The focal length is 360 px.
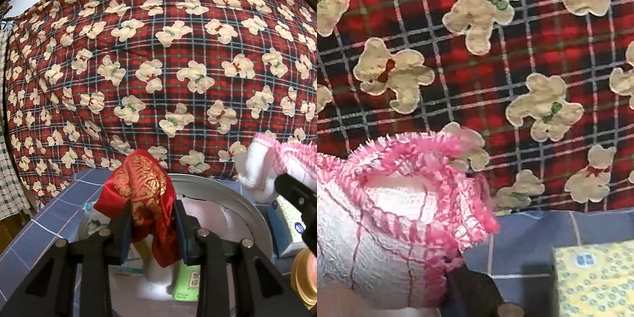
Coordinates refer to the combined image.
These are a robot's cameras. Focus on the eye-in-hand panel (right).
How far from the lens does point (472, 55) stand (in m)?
0.31

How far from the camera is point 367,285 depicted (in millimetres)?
101

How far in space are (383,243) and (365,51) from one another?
0.24 meters

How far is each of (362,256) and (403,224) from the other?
0.053 feet

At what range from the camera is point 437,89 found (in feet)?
1.06

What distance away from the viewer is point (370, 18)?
0.940 ft

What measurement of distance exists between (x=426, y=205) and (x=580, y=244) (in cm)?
27.5

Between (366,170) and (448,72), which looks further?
(448,72)

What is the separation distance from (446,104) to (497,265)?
15.7 centimetres

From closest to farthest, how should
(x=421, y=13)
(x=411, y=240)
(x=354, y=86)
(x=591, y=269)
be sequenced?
(x=411, y=240)
(x=591, y=269)
(x=421, y=13)
(x=354, y=86)

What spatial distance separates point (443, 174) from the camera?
11.1 cm

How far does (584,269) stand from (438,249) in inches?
6.97

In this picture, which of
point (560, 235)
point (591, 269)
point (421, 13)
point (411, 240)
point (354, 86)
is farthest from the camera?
point (560, 235)

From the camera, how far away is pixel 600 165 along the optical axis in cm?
37.8

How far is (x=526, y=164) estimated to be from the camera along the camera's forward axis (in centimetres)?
36.8

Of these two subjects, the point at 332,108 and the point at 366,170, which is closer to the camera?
the point at 366,170

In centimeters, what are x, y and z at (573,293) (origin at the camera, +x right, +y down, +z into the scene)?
(6.9, 8.7, 22.1)

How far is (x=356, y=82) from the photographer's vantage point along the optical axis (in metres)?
0.31

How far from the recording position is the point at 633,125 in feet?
1.17

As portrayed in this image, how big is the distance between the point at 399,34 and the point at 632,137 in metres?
0.26

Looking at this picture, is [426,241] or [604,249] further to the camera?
[604,249]

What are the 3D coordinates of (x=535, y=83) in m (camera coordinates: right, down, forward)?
(0.058, -0.067, 0.326)

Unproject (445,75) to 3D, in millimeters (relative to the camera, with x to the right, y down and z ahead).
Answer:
(-26, -74, 317)
